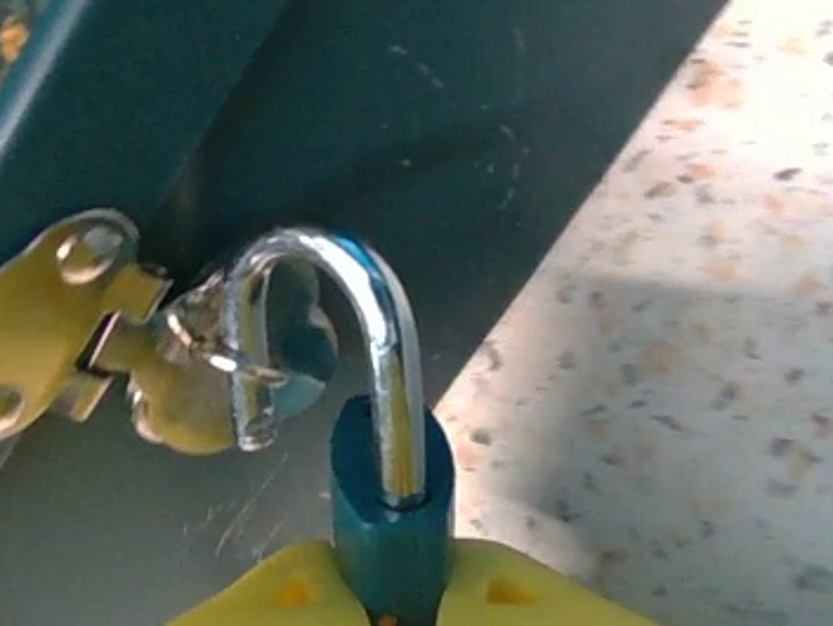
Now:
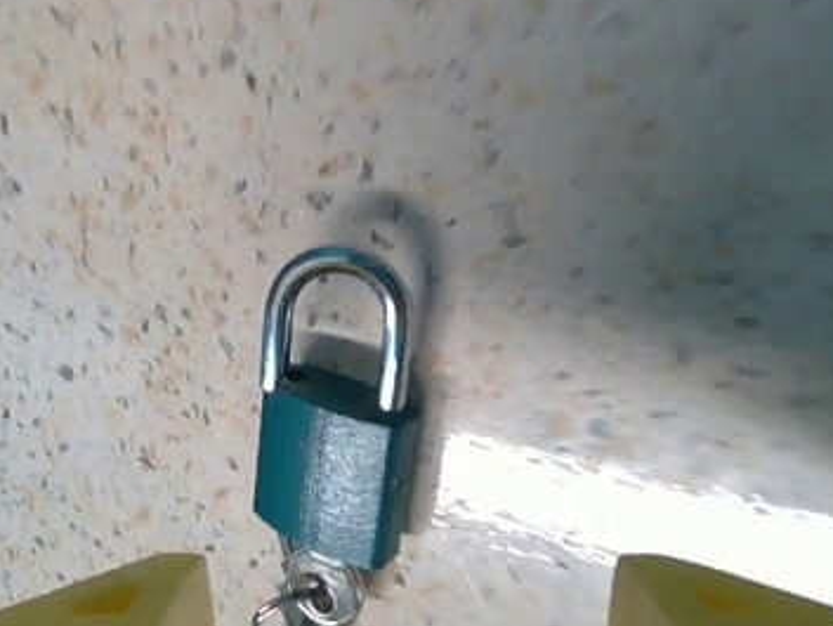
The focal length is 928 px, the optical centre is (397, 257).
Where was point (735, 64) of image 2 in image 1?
out of view
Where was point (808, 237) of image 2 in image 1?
out of view
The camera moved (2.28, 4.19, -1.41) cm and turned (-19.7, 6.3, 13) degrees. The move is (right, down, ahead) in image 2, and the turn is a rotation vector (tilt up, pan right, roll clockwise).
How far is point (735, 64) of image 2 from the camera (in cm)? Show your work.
Match in image 1: out of view, so can't triangulate
Depth by eye ≈ 10.7 cm
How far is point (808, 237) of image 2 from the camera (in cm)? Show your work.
Match in image 1: out of view, so can't triangulate
Depth by eye ≈ 10.7 cm
